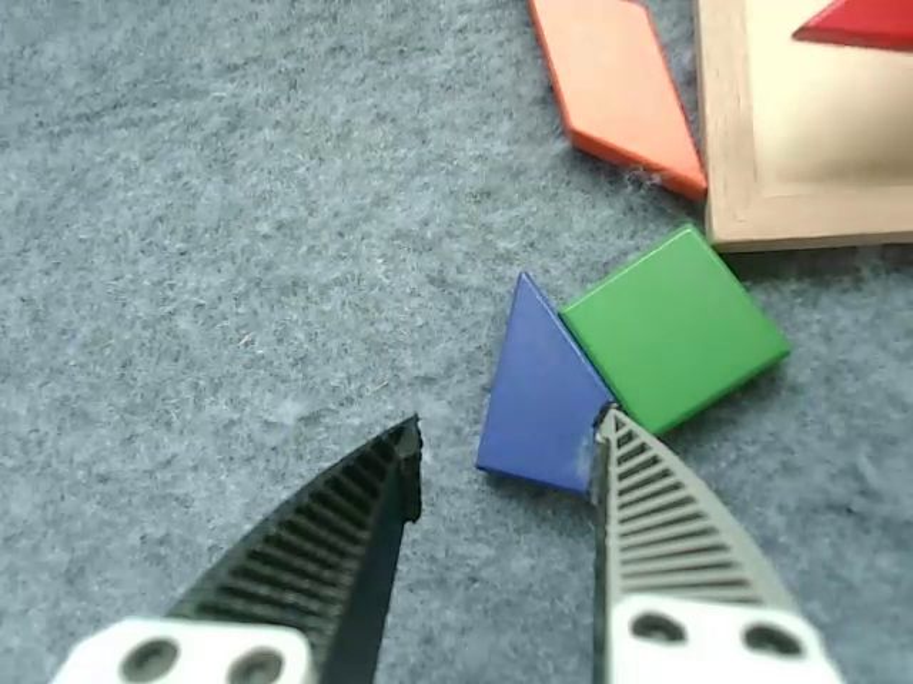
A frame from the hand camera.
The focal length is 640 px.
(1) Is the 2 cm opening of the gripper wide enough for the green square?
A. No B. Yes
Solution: A
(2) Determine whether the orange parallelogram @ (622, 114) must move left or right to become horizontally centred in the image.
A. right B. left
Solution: B
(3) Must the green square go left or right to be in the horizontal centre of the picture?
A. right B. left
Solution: B
